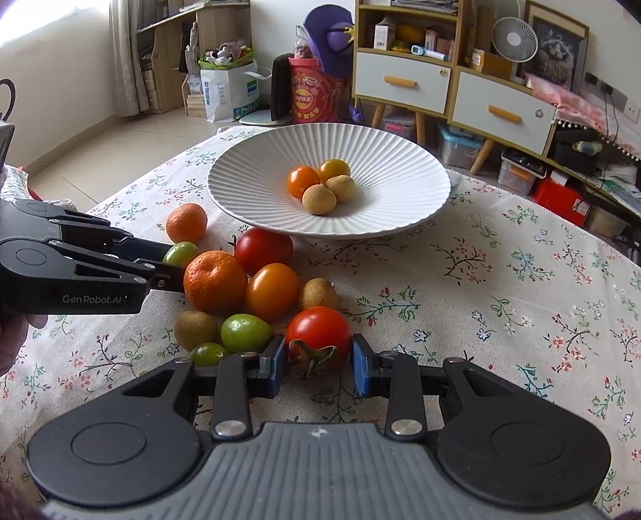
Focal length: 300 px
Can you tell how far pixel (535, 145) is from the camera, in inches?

about 29.3 in

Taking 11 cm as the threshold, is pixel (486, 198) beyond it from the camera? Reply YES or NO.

YES

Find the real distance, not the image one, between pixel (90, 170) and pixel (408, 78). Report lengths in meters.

about 1.494 m

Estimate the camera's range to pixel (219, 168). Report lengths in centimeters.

about 24.2 cm

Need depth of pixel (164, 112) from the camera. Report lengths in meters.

about 1.656 m

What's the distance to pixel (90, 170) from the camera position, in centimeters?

about 111.1 cm

